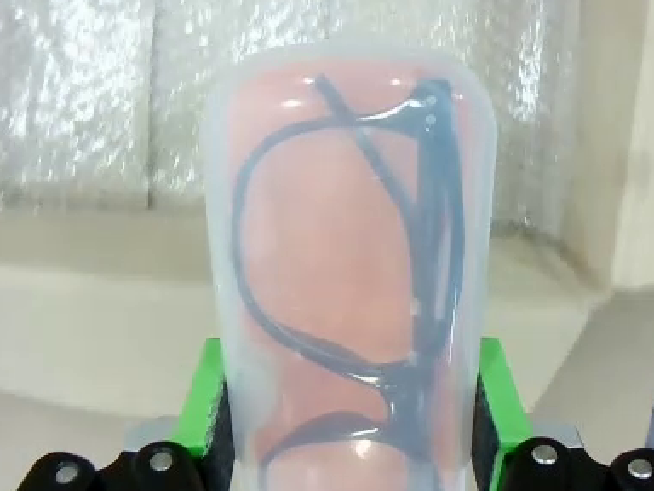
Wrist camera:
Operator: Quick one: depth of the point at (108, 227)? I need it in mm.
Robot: Maybe 301 millimeters.
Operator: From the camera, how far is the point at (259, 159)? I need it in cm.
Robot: Its depth is about 12.0 centimeters.
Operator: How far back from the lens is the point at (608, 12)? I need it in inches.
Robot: That's 9.6 inches.
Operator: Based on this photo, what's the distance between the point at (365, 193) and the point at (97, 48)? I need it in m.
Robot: My estimate is 0.249 meters.
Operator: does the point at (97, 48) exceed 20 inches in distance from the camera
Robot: No
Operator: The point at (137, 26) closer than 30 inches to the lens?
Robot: Yes
